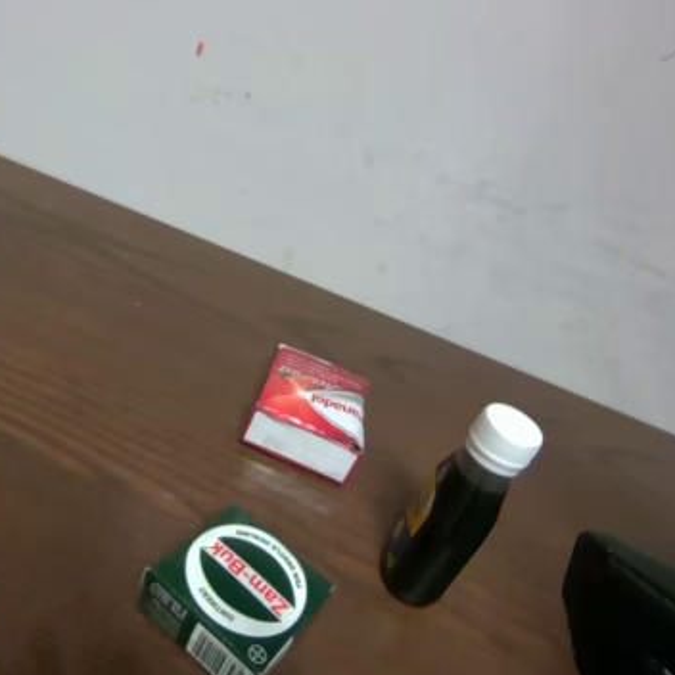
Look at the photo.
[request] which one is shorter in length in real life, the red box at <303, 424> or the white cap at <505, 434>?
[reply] white cap
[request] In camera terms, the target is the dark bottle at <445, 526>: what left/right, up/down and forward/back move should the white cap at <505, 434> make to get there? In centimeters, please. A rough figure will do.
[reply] 2 left, 5 down, 2 forward
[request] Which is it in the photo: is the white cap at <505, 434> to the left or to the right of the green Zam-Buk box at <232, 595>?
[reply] right
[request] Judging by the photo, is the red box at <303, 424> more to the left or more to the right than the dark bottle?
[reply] left
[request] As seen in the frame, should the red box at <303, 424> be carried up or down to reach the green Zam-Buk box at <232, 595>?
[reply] down
